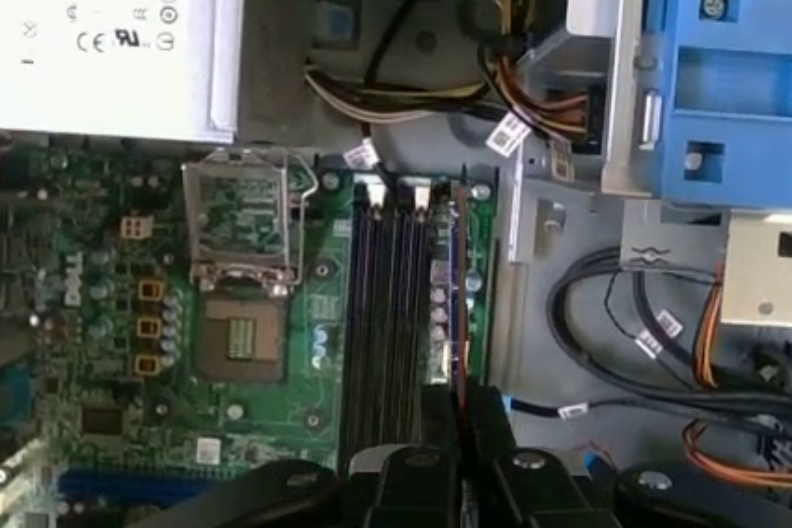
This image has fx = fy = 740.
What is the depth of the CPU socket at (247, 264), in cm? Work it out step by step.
Actual span ≈ 5.2 cm
Edges: (192, 264), (300, 264)
Span in pixels = 300 - 192 = 108 px
Depth = focal length × actual span / span in pixels = 740 × 5.2 / 108 = 35.6 cm
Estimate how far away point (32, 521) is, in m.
0.368
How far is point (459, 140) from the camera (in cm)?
36.4
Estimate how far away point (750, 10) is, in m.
0.197
